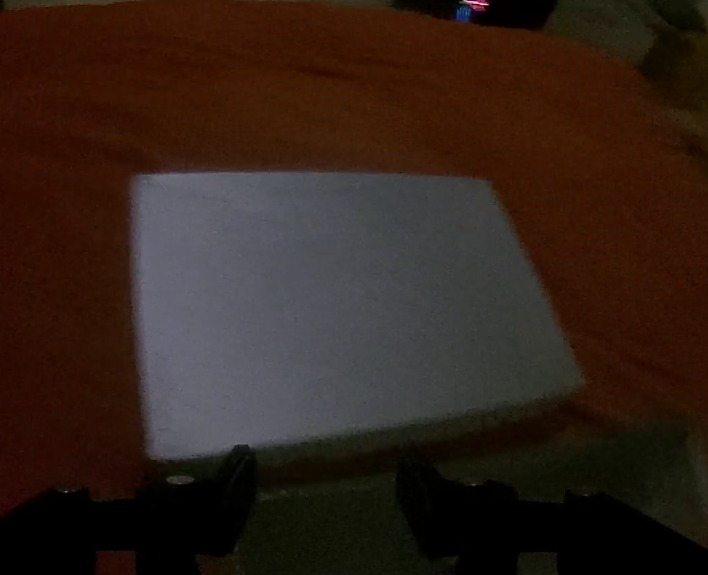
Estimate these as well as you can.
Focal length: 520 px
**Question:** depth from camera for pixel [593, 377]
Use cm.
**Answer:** 44.8 cm.

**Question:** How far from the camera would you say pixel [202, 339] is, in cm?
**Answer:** 33.6 cm.

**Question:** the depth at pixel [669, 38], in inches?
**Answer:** 33.9 in.

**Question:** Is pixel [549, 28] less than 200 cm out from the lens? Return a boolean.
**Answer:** True

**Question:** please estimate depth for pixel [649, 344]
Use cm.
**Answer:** 49.6 cm.

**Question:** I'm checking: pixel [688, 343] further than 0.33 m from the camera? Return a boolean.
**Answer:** True

